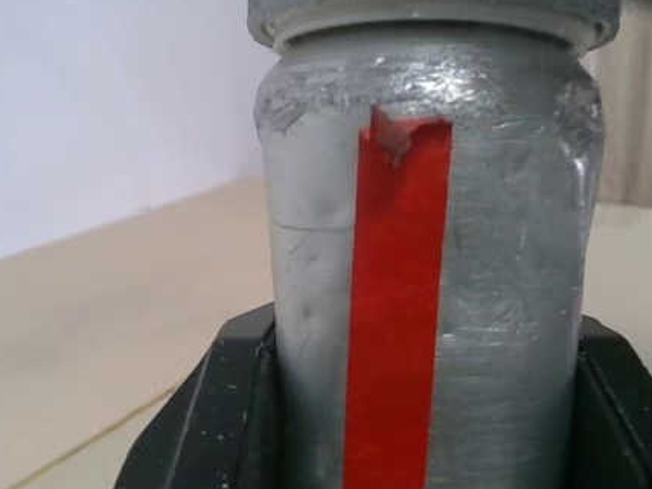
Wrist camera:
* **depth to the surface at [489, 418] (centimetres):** 6.5
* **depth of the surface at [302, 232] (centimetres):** 6.8
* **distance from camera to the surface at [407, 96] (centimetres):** 6.1
